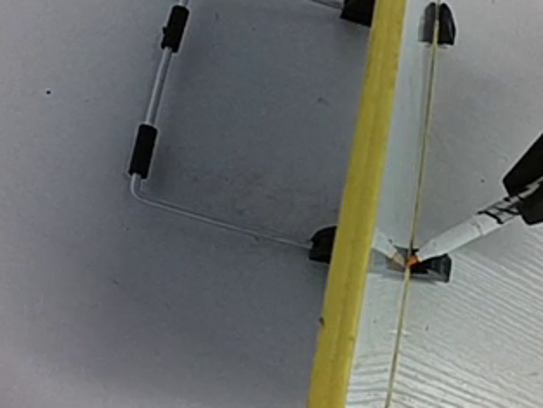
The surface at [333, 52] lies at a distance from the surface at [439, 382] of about 20.3 cm.
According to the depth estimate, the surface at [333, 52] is 35.2 cm from the camera.
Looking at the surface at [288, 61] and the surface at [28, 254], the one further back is the surface at [288, 61].
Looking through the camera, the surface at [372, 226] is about 9.1 cm away.
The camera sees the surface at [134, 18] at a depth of 34.6 cm.
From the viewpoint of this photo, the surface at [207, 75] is 33.8 cm away.
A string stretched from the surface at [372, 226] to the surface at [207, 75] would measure 26.4 cm.
